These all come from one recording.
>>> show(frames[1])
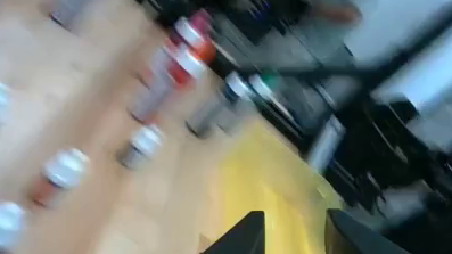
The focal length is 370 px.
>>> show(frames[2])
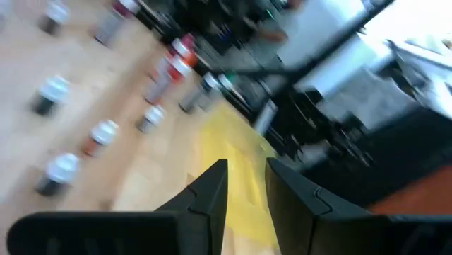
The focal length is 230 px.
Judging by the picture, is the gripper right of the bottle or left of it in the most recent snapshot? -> right
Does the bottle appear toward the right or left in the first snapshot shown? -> left
